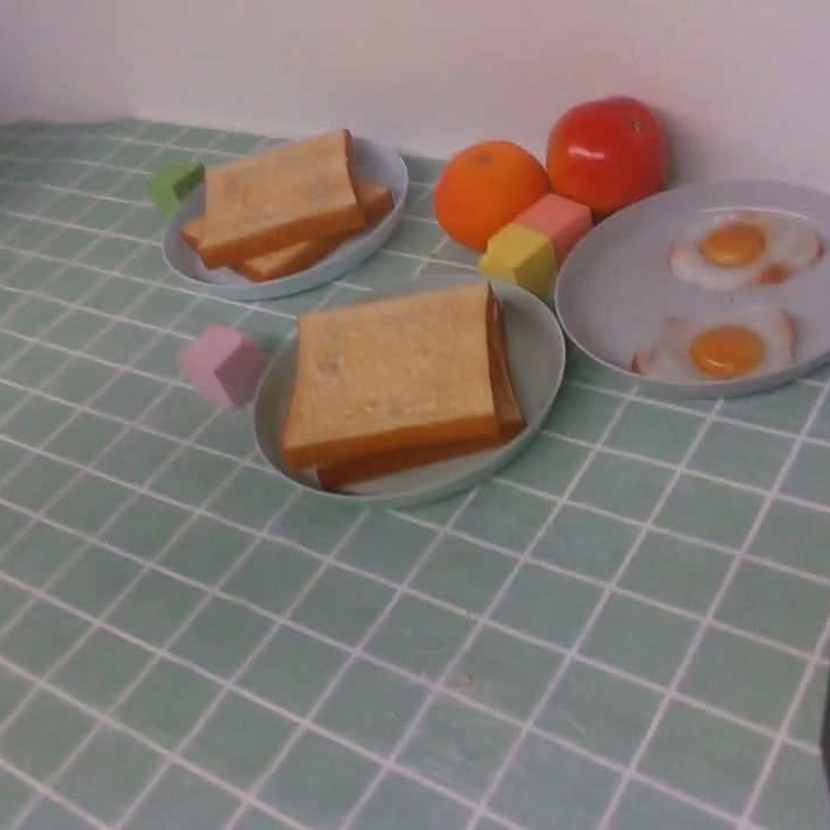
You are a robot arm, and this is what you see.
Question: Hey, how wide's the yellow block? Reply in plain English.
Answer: The yellow block measures 0.046 m across.

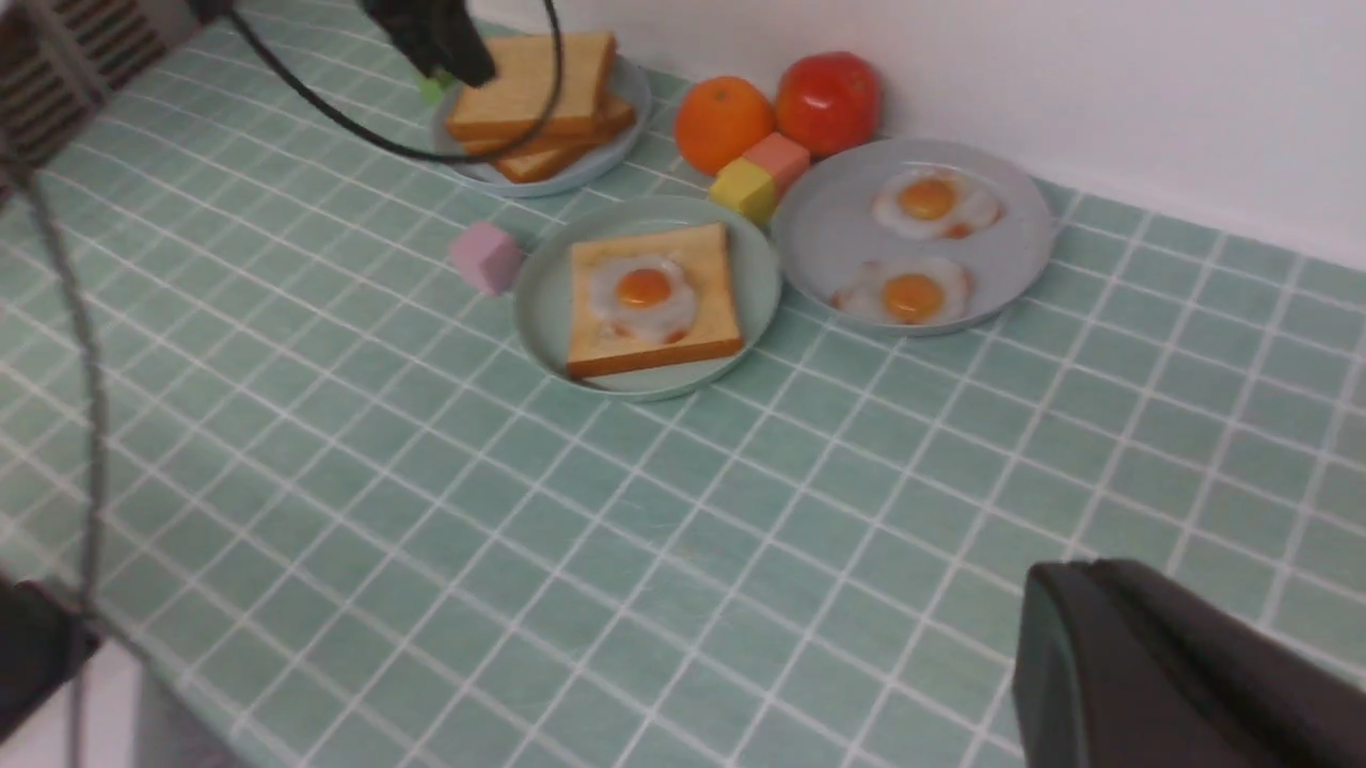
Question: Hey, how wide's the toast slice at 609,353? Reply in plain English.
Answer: The toast slice at 609,353 measures 0.109 m across.

